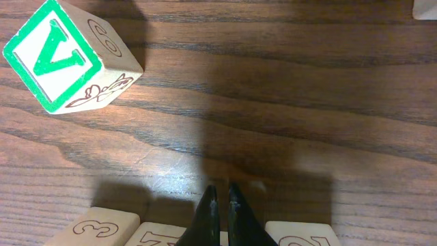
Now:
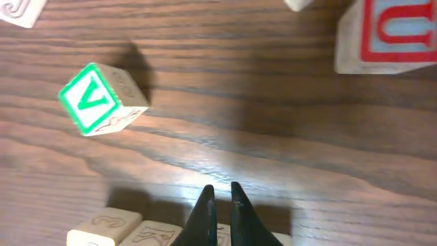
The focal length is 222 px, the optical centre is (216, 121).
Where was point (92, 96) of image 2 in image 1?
[57, 53]
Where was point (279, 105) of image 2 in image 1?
[327, 67]
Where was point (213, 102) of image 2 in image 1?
[234, 64]
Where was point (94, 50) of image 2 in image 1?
out of view
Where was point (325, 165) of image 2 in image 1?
[385, 147]
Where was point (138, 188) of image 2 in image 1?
[134, 183]
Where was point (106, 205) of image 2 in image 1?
[92, 204]
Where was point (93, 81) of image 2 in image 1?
[55, 28]
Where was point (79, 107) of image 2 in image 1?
[38, 71]
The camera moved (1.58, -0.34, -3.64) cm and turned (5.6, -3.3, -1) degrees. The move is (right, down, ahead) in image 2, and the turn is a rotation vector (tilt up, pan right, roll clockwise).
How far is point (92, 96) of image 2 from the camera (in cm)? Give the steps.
In image 1: (57, 53)
Lens distortion: small
Without the rotation = (57, 53) rotated by (-5.6, 3.3, 1) degrees = (80, 76)
Disparity in y = 76 − 96 = -20 px
Pixels from centre = 76 − 121 = -45 px
Depth = (focal length × move down − pixels from centre × move ahead) / disparity = (222 × (-0.34) − (-45) × (-3.64)) / (-20) = (-75.48 − 163.8) / (-20) = -239.28 / (-20) = 12.0 cm
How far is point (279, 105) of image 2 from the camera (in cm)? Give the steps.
In image 1: (327, 67)
Lens distortion: small
Without the rotation = (327, 67) rotated by (-5.6, 3.3, 1) degrees = (342, 90)
Disparity in x = 342 − 279 = 63 px
Pixels from centre = 342 − 216 = 126 px
Depth = (focal length × move right − pixels from centre × move ahead) / disparity = (222 × 1.58 − 126 × (-3.64)) / 63 = (350.76 − (-458.64)) / 63 = 809.4 / 63 = 12.8 cm
